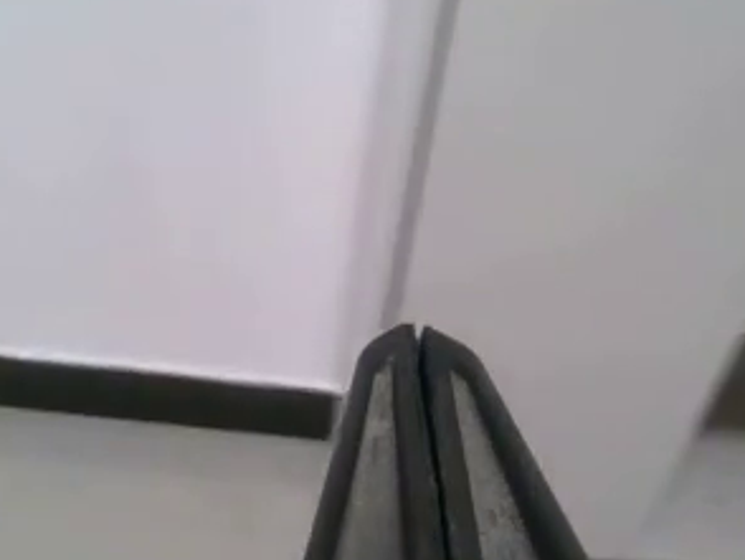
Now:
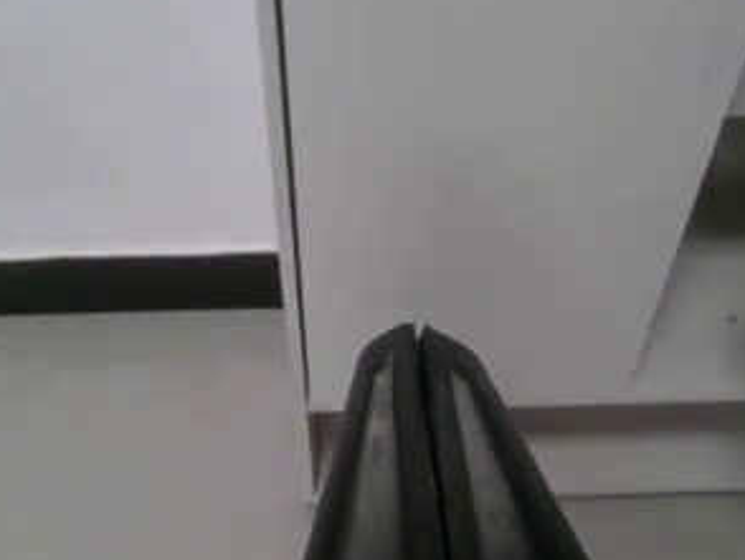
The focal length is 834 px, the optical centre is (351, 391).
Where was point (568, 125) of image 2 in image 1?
[624, 327]
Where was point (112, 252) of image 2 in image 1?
[173, 369]
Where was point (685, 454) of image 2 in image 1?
out of view
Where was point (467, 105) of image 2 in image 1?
[547, 301]
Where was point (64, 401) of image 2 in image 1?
[108, 500]
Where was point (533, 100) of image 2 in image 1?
[600, 304]
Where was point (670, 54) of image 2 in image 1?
[711, 285]
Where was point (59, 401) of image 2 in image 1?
[103, 499]
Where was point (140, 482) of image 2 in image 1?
out of view
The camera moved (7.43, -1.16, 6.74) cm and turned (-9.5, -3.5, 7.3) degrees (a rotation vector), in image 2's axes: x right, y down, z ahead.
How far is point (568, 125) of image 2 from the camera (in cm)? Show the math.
Match in image 1: (624, 327)
Lens distortion: small
With the camera's turn undone = (624, 327) rotated by (9.5, 3.5, -7.3) degrees = (671, 142)
Parallax in x = 671 - 568 = 103 px
Pixels from centre = 671 - 351 = 320 px
Depth = (focal length × move right - pixels from centre × move ahead) / parallax = (834 × 7.43 - 320 × 6.74) / 103 = (6196.62 - 2156.8) / 103 = 4039.82 / 103 = 39.2 cm
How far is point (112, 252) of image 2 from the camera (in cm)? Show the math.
Match in image 1: (173, 369)
Lens distortion: small
With the camera's turn undone = (173, 369) rotated by (9.5, 3.5, -7.3) degrees = (213, 250)
Parallax in x = 213 - 112 = 101 px
Pixels from centre = 213 - 351 = -138 px
Depth = (focal length × move right - pixels from centre × move ahead) / parallax = (834 × 7.43 - (-138) × 6.74) / 101 = (6196.62 - (-930.12)) / 101 = 7126.74 / 101 = 70.6 cm
